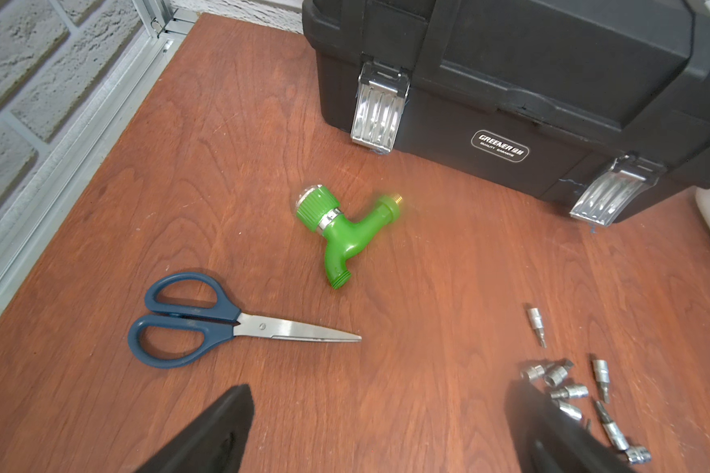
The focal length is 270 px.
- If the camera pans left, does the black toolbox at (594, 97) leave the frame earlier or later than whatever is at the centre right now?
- Earlier.
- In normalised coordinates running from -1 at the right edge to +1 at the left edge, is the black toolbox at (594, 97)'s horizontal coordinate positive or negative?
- Negative.
